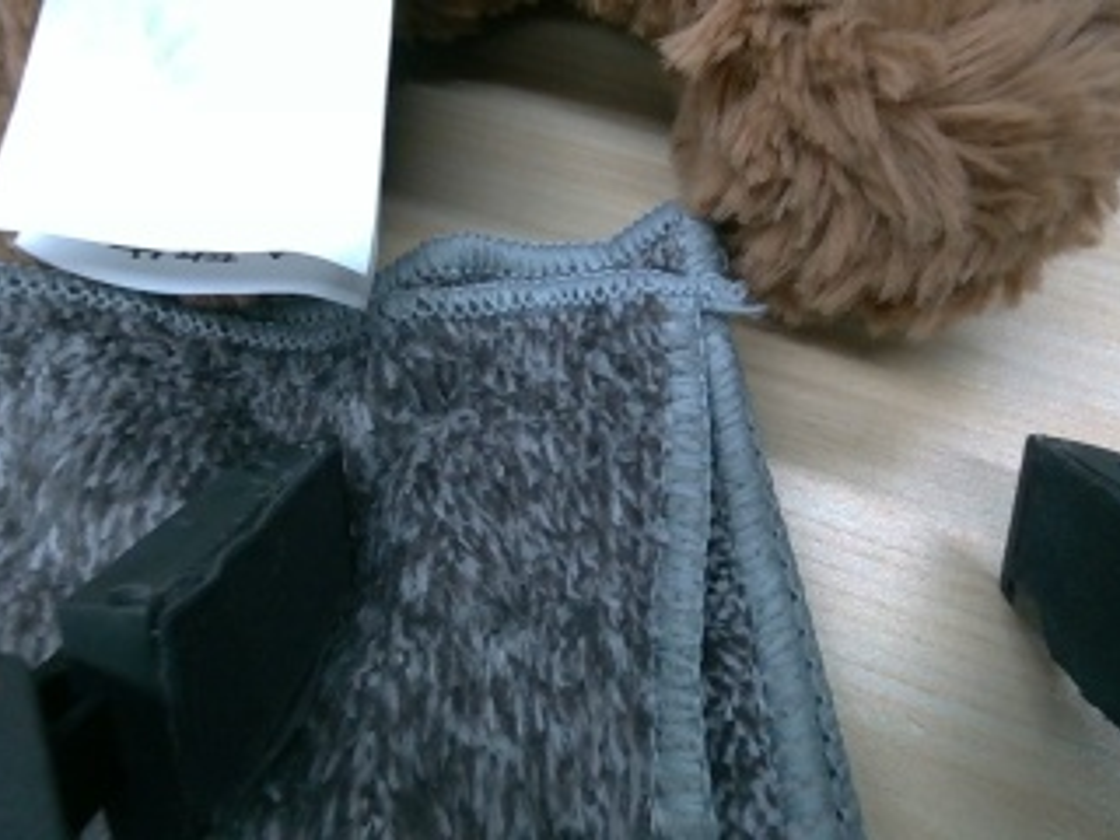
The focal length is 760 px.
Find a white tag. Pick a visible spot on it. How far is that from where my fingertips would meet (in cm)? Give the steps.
Where the fingertips would meet: pixel (671, 464), depth ≈ 11.2 cm
White tag: pixel (194, 148), depth ≈ 8.8 cm
Forward = object depth - fingertip depth = 8.8 - 11.2 = -2.4 cm
Right of the fingertips ≈ -5.7 cm
Down from the fingertips ≈ -3.8 cm
Straight-line distance = √(forward² + right² + down²) = √((-2.4)² + (-5.7)² + (-3.8)²) = 7.3 cm
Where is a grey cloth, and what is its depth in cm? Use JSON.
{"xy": [572, 691], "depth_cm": 8.0}
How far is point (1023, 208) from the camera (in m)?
0.09
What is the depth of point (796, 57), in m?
0.09
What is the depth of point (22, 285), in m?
0.10
